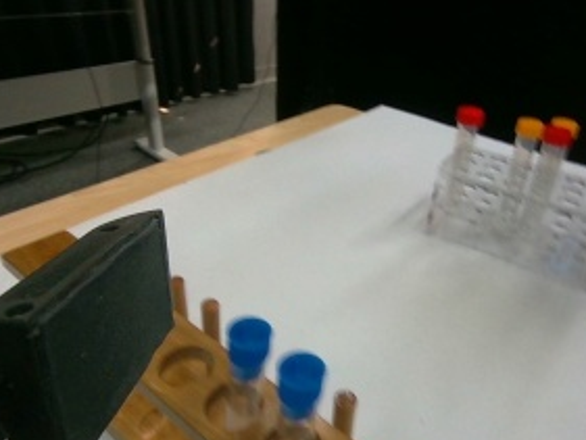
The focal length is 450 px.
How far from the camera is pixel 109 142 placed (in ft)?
6.89

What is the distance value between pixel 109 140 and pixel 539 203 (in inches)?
81.60

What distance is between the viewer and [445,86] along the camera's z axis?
1231 mm

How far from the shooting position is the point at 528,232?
1.241 feet

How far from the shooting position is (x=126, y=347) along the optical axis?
0.08 meters

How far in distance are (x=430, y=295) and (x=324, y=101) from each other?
1.43m

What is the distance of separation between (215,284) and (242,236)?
0.07 meters

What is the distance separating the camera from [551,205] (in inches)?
14.00

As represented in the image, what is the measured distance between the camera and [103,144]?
208.3 cm

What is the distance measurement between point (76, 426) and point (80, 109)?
1.89m

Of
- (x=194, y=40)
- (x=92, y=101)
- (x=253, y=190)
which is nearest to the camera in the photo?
(x=253, y=190)

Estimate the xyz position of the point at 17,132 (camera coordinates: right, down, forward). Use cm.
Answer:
(-119.3, -38.4, 210.1)

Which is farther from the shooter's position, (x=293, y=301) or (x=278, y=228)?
(x=278, y=228)

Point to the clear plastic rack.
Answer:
[534,207]

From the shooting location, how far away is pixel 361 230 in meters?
0.44

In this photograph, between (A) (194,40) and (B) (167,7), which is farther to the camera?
(A) (194,40)

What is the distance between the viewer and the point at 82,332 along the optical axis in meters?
0.07

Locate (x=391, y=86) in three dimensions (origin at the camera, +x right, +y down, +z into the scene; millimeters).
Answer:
(313, -425, 1411)
